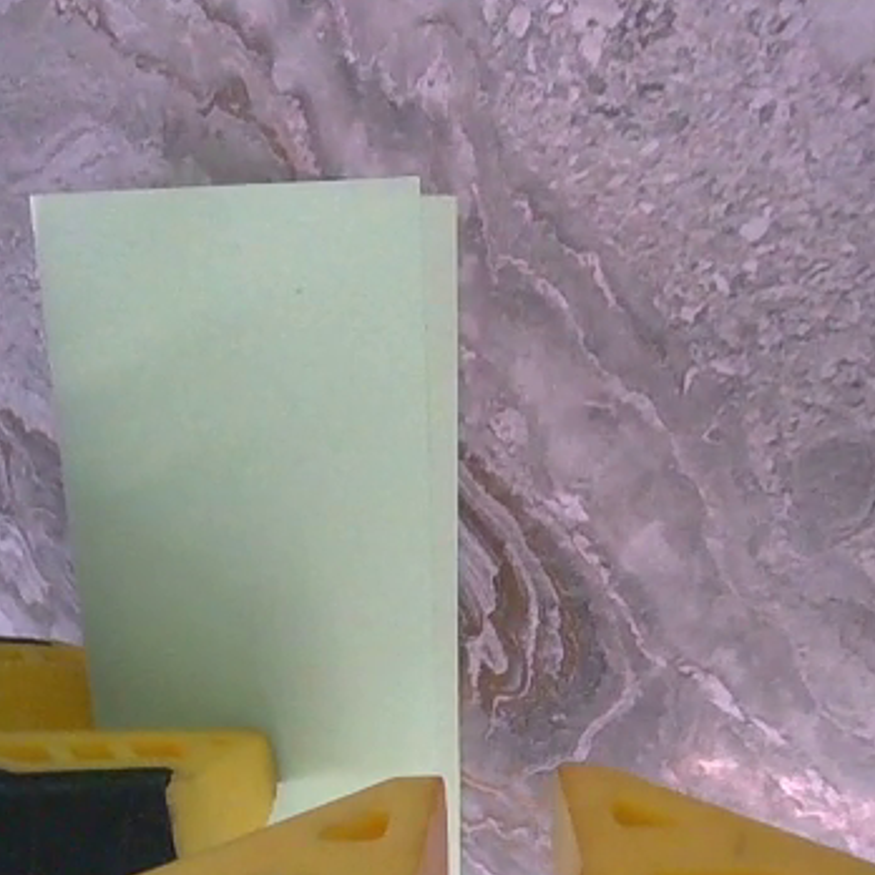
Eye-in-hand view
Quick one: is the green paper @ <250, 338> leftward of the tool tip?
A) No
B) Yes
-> B
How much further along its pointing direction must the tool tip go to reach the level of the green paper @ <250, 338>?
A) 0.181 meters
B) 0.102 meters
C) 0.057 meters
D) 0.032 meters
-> B
